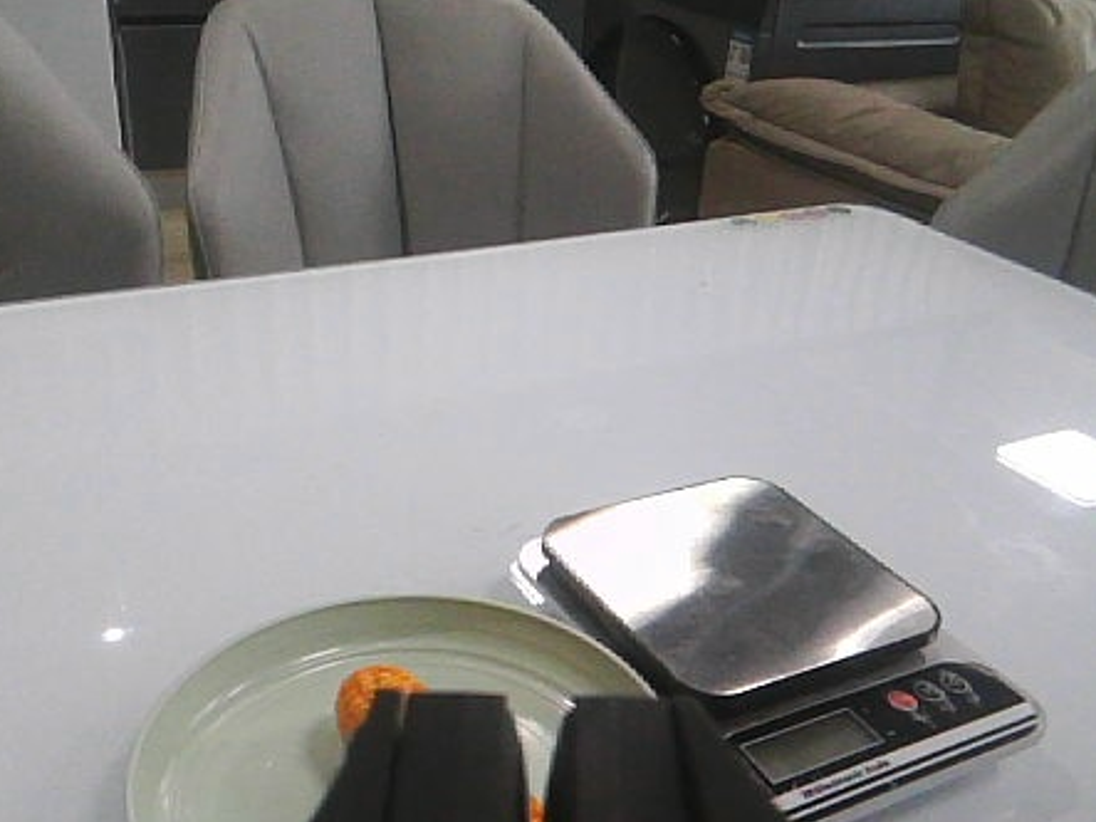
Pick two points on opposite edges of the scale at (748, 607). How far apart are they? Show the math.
True span ≈ 19.7 cm
Opposite edges: (615, 503), (945, 781)
Span in pixels = √((945 - 615)² + (781 - 503)²) = 431 px
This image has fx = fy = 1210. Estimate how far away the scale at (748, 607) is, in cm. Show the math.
Distance = focal length × true span / span in pixels = 1210 × 19.7 / 431 = 55.3 cm
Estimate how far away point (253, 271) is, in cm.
113.6
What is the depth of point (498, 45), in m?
1.25
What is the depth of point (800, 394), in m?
0.80
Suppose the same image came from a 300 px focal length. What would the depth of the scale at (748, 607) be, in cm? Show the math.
Distance = focal length × true span / span in pixels = 300 × 19.7 / 431 = 13.7 cm
